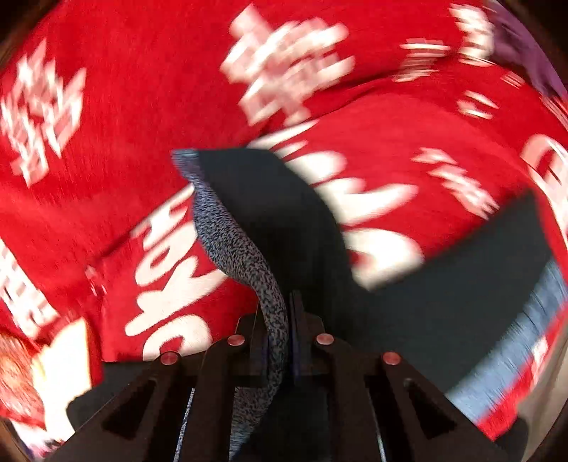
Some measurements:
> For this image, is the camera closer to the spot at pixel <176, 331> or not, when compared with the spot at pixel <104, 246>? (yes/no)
Yes
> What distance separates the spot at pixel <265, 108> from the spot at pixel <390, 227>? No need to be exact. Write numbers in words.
Twenty-four centimetres
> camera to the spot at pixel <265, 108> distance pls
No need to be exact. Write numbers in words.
Twenty-eight centimetres
